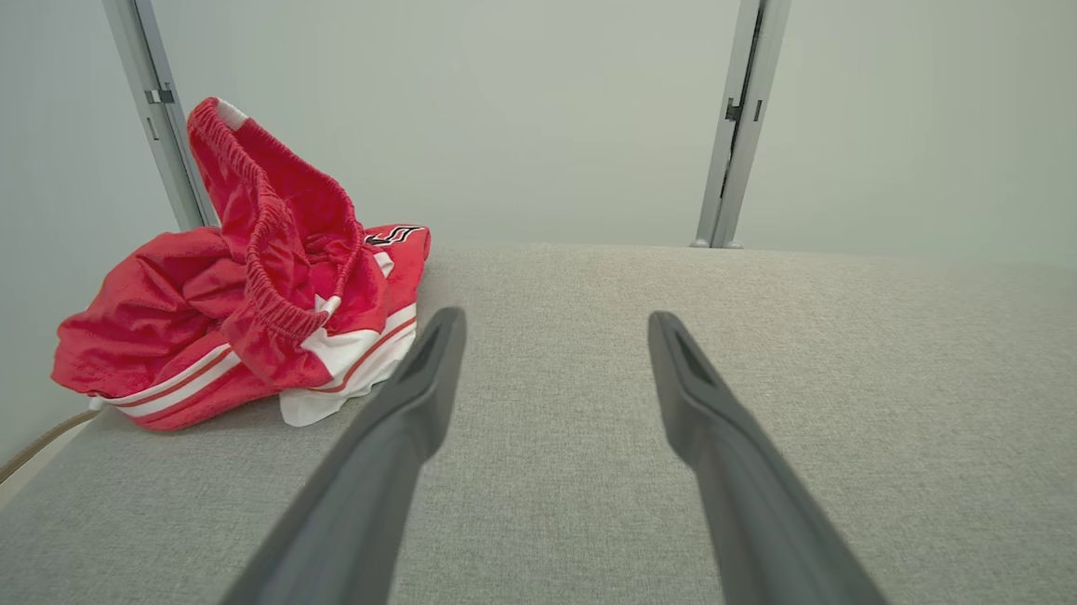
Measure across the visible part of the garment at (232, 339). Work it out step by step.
Physical size ≈ 19.2 cm
Opposite edges: (177, 429), (331, 179)
Apparent size = √((331 - 177)² + (429 - 179)²) = 294 px
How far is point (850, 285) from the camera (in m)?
0.447
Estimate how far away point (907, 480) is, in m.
0.252
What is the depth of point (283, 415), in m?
0.285
